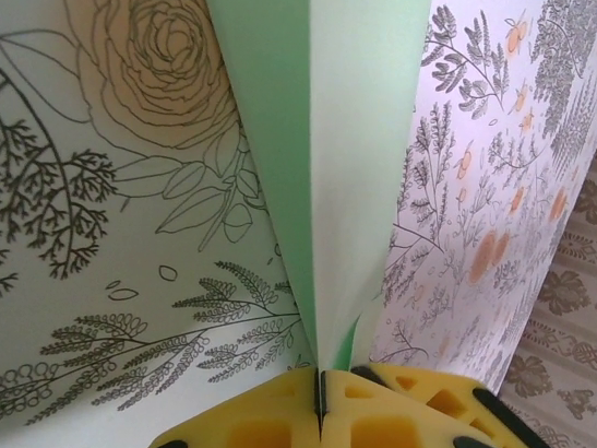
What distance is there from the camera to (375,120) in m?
0.115

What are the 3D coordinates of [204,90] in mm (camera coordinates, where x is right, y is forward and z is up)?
(-19, 86, 27)

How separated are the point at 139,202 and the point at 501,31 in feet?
0.582

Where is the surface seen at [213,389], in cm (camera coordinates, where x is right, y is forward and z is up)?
(-2.4, 11.8, -4.6)

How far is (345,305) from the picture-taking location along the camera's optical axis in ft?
0.396

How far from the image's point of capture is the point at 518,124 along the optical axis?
249 millimetres

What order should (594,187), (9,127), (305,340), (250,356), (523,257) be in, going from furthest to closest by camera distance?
1. (594,187)
2. (523,257)
3. (305,340)
4. (250,356)
5. (9,127)

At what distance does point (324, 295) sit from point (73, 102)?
72mm

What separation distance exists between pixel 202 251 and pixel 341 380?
4.2cm

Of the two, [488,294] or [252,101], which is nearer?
[252,101]

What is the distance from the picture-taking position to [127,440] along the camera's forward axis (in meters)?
0.100

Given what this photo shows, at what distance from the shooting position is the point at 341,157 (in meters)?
0.105

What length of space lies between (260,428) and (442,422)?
1.18 inches

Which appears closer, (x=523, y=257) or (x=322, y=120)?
(x=322, y=120)

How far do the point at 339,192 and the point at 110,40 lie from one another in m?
0.060

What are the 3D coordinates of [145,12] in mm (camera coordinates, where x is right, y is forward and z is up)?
(-26, 73, 36)

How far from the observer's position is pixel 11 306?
0.235 ft

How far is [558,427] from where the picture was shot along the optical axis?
591 mm

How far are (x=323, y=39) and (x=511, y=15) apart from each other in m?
0.144

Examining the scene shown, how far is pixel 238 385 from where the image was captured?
0.126 meters

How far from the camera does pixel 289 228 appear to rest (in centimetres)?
10.5

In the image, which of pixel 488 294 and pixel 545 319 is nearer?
pixel 488 294

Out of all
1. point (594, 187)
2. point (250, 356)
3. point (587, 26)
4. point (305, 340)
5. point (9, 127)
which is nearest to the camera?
point (9, 127)
